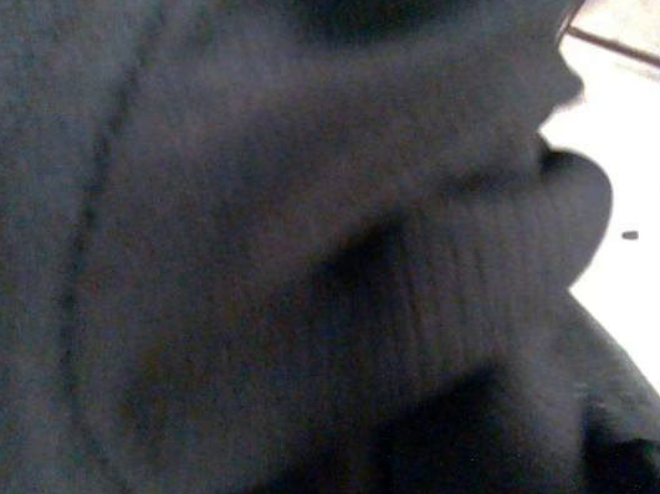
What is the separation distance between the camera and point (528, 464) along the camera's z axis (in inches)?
2.11

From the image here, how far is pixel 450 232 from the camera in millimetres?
55

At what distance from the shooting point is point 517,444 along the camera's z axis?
54mm

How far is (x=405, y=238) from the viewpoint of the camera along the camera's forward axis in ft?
0.182

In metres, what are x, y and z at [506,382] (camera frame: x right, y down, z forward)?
(0.020, 0.015, 0.056)

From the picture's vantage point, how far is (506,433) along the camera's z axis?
5.5cm

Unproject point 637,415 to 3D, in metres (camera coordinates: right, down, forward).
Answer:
(0.035, 0.019, 0.057)

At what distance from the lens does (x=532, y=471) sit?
53 millimetres

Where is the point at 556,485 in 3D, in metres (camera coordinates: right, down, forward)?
(0.024, 0.026, 0.053)

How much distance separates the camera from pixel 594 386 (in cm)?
6.0

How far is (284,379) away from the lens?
57mm

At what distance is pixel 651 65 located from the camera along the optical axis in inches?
37.50
